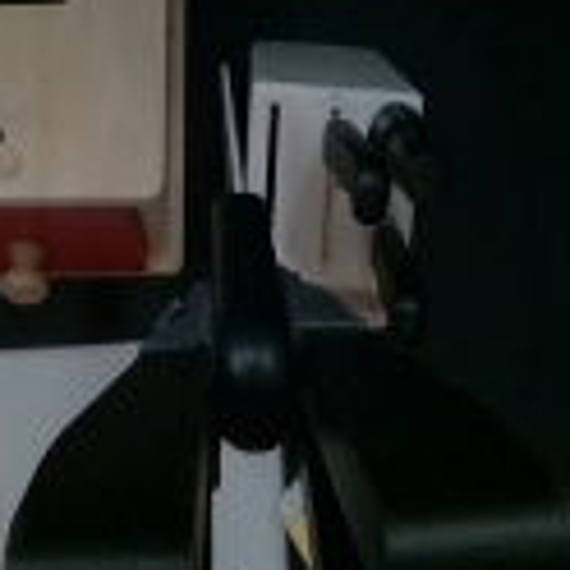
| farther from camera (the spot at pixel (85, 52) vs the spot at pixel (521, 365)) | The spot at pixel (521, 365). |
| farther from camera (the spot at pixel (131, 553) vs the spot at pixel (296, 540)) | The spot at pixel (296, 540). |
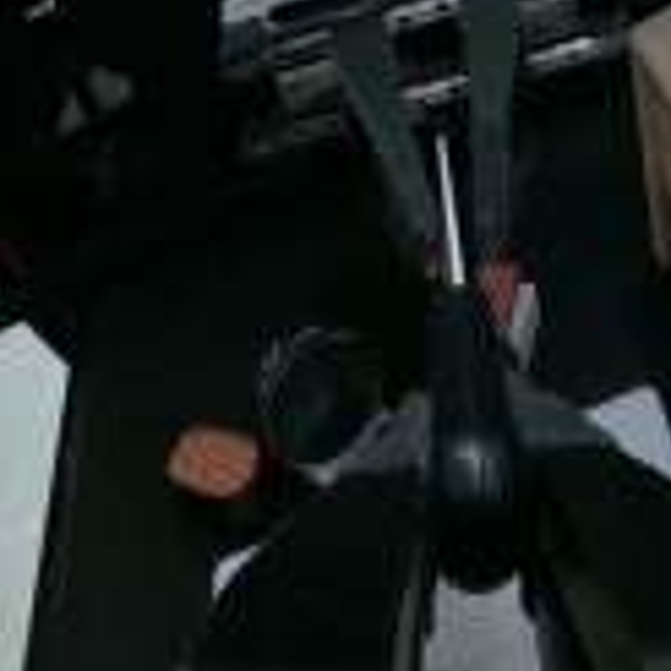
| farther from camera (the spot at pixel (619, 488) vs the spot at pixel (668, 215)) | The spot at pixel (668, 215). |
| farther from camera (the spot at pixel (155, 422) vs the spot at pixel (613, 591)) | The spot at pixel (155, 422). |
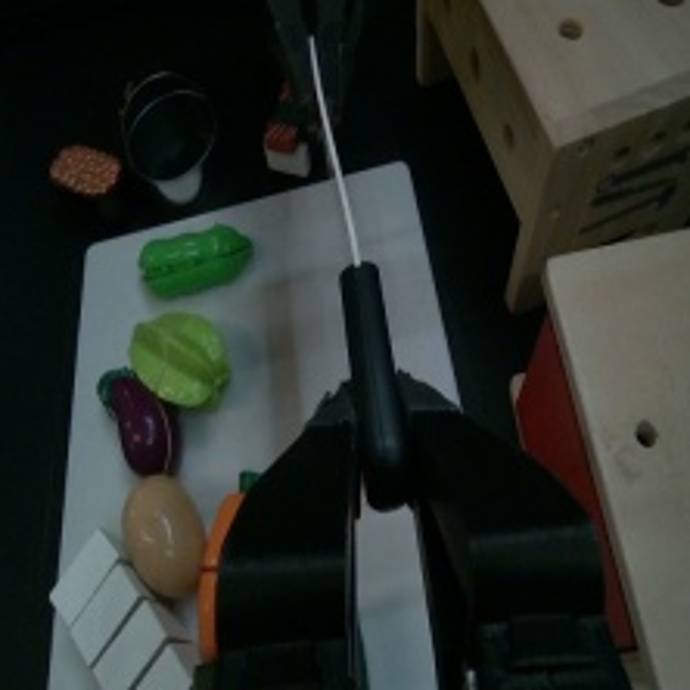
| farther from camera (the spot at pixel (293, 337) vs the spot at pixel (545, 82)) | The spot at pixel (293, 337). |
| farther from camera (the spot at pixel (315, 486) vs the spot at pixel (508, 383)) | The spot at pixel (508, 383). |
